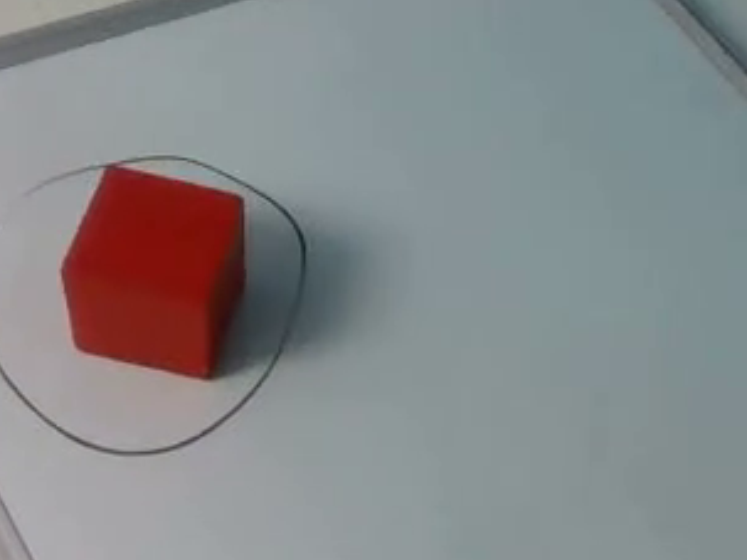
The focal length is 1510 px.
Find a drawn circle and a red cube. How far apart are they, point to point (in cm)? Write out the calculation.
Drawn circle: at (114, 408), depth ≈ 53.6 cm
Red cube: at (154, 265), depth ≈ 50.9 cm
Difference across the image ≈ 5.3 cm
Depth difference = 53.6 - 50.9 = 2.7 cm
Total distance = √(difference across the image² + depth difference²) = √(5.3² + 2.7²) = 5.9 cm
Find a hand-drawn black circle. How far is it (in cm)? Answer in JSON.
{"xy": [72, 437], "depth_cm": 52.9}
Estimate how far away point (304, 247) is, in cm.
59.1
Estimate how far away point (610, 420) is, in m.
0.56
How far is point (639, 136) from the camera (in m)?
0.66
